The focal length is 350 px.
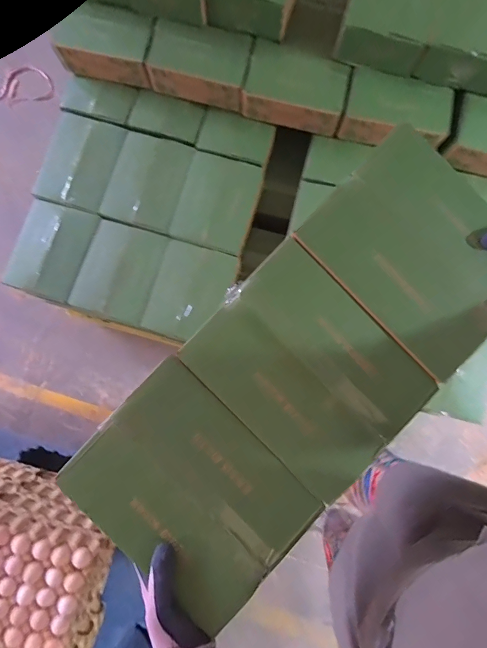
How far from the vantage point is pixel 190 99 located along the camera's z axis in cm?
100.2

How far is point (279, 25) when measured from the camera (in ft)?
2.926

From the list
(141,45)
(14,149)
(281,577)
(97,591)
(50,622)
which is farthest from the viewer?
(14,149)

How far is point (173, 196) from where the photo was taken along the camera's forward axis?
3.103 ft

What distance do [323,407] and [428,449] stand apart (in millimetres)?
1107

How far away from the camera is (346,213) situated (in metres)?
0.402

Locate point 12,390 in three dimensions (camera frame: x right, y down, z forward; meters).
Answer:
(-0.857, 0.246, 1.314)

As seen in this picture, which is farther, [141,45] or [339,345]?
[141,45]

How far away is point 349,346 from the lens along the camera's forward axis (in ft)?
1.342

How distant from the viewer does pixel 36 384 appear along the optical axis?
1.313 metres

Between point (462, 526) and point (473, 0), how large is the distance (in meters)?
1.137

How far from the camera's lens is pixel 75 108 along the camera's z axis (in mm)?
1015

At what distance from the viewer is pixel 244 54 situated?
939 mm

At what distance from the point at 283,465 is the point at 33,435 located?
1134 mm

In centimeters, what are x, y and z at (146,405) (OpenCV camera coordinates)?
(-10.5, 8.9, 38.6)

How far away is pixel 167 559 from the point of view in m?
0.381

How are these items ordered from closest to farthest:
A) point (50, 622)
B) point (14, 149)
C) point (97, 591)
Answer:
point (50, 622) < point (97, 591) < point (14, 149)

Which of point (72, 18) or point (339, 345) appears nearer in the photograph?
point (339, 345)

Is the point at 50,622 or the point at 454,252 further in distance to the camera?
the point at 50,622

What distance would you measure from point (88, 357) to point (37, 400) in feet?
0.766

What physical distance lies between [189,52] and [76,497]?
3.517 feet

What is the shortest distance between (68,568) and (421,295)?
3.126 ft

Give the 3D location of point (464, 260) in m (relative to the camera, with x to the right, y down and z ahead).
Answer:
(0.257, -0.074, 0.412)
